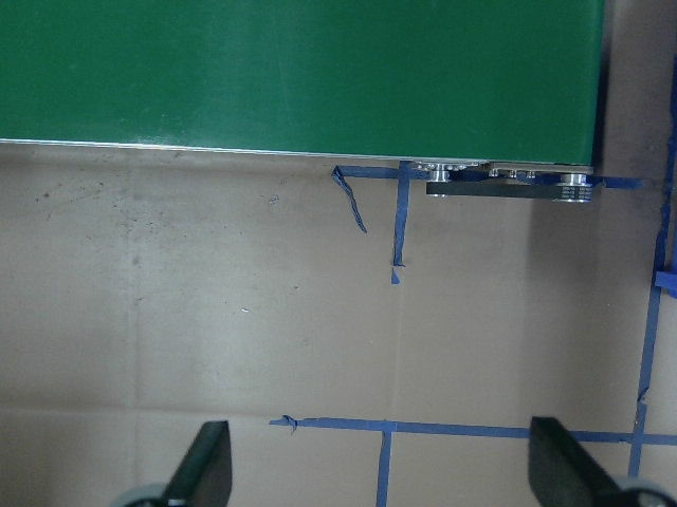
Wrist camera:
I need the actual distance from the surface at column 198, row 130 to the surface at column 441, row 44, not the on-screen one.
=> Roughly 19.5 cm in a straight line.
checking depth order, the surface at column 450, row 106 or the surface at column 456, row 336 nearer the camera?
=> It looks like the surface at column 450, row 106 is nearer.
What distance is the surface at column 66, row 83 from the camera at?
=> It's 37.8 cm away.
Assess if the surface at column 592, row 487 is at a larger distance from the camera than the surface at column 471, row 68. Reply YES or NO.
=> NO.
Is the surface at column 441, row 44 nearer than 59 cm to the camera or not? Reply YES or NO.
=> YES.
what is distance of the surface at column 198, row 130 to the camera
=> Roughly 37.9 cm.
